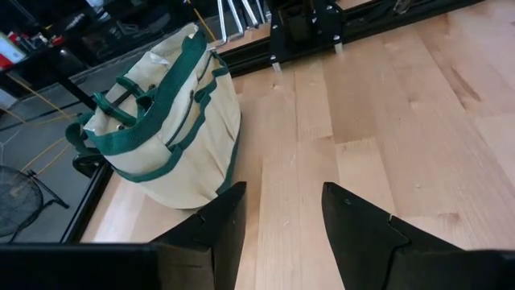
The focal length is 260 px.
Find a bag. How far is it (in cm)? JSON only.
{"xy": [162, 127], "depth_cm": 24.3}
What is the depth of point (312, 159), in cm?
32.2
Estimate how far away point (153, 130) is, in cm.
23.5
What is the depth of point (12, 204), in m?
1.827
